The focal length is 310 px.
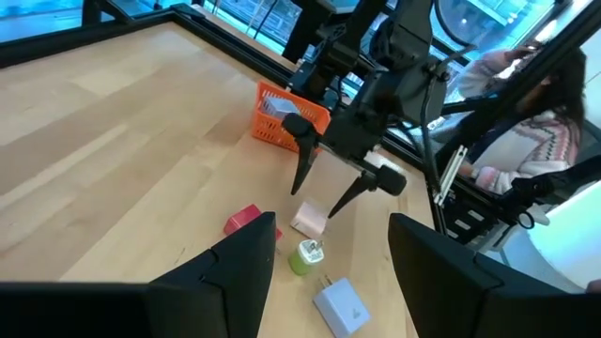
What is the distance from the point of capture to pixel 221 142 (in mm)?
497

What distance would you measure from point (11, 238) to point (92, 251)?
0.206ft

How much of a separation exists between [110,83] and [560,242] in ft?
11.815

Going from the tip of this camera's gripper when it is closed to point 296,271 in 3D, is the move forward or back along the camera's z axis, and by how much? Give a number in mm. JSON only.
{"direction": "forward", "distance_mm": 278}

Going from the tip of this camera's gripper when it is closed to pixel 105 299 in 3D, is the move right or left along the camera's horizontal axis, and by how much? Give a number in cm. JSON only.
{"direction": "left", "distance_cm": 3.3}

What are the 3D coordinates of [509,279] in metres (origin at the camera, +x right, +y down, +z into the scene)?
(0.041, 0.021, 0.060)

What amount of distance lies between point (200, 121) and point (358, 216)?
0.317 m

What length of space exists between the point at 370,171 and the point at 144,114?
345 mm

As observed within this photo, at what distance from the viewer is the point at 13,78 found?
0.383 m

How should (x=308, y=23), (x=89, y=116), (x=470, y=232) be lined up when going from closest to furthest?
1. (x=89, y=116)
2. (x=470, y=232)
3. (x=308, y=23)

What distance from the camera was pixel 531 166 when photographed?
0.825m

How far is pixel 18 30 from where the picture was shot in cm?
165.5

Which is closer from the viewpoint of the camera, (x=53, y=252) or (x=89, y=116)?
(x=53, y=252)

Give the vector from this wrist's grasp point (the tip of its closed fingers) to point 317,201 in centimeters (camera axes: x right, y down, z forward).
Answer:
(1.4, 3.1, 40.6)

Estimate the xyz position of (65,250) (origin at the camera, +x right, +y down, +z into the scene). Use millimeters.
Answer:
(-225, 74, 284)

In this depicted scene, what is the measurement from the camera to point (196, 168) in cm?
43.3

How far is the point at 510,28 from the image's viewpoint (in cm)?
292.7

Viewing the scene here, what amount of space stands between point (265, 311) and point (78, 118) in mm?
340

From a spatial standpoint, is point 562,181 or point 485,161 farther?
point 485,161

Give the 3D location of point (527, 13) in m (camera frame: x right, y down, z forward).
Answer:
(2.108, -1.493, 2.831)

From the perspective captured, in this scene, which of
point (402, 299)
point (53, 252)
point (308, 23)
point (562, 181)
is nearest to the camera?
point (53, 252)

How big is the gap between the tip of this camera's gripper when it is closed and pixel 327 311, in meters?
0.290

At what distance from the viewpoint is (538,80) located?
0.612 meters

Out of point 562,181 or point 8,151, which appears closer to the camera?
point 8,151

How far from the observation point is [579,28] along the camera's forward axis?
1.816 feet

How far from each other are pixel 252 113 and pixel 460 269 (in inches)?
22.52

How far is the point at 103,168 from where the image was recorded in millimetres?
361
